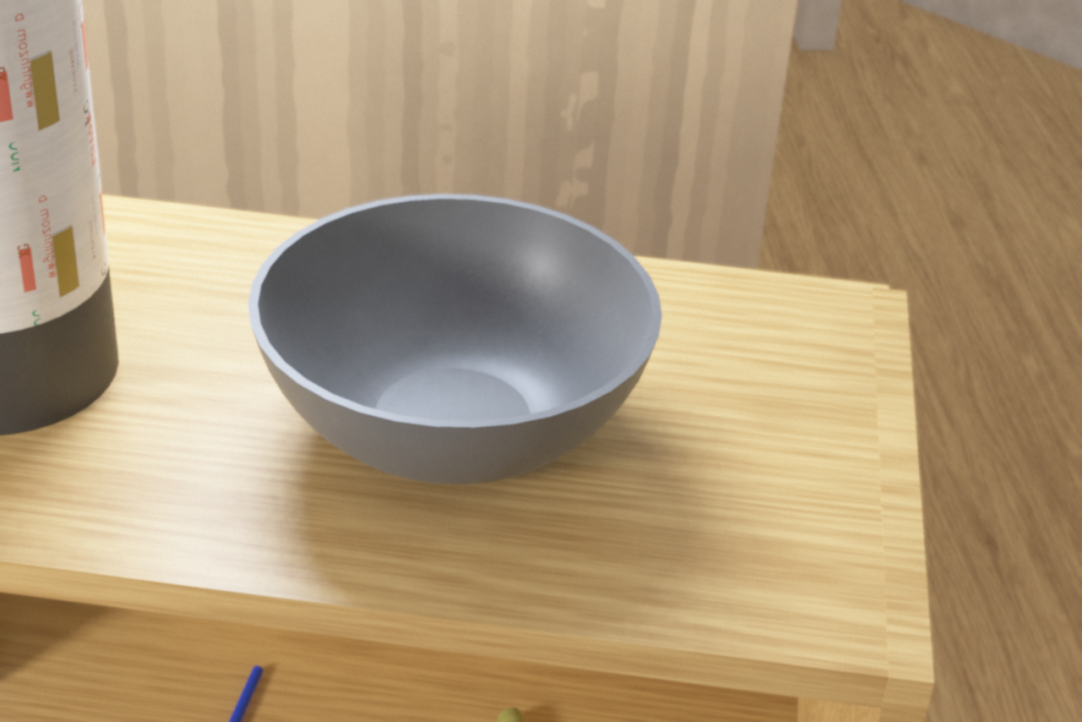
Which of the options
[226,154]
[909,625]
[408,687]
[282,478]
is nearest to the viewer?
[909,625]

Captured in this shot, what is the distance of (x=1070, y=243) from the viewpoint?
10.872 ft

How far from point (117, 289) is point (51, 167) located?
117 mm

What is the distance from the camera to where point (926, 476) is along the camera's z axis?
2.73 m

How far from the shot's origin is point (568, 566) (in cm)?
53.6

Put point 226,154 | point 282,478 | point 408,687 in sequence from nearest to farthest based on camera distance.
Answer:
point 282,478 → point 408,687 → point 226,154

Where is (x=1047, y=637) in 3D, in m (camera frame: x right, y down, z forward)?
(0.703, 0.384, 2.456)

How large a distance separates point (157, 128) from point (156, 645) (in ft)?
1.69

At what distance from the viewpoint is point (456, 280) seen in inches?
24.33

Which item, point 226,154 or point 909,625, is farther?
point 226,154

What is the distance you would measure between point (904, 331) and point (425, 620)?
0.23 m

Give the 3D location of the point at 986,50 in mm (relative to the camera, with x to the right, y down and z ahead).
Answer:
(1000, -697, 3973)

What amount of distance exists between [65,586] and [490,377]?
15.9cm

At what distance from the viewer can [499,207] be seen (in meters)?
0.61

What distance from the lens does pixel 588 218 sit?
126.6cm

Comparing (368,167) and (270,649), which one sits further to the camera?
(368,167)

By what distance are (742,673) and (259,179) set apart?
0.79 m

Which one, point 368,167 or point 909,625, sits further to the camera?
point 368,167

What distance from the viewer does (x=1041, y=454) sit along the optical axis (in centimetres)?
279.0

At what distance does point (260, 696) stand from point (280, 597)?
0.25 meters

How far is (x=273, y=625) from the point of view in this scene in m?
0.53

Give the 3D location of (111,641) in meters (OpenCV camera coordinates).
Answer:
(-0.188, 0.123, 0.776)

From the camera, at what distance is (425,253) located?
0.61 metres
